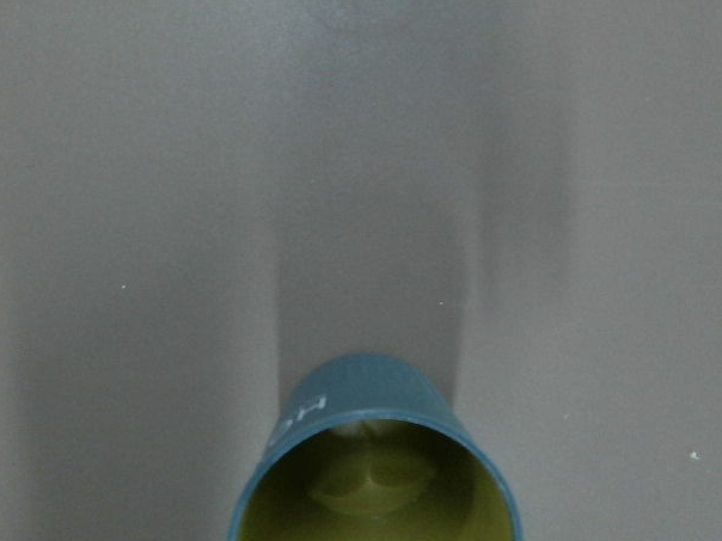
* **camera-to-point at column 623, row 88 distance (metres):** 0.25
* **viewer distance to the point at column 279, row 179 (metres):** 0.24
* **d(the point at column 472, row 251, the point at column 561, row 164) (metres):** 0.06
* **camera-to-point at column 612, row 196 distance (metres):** 0.25
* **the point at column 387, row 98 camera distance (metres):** 0.24
